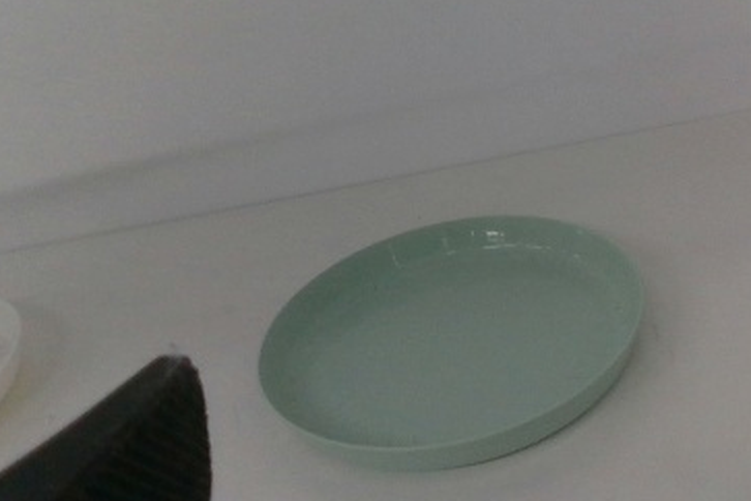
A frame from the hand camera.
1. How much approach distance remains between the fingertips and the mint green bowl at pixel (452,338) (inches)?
~11.9 inches
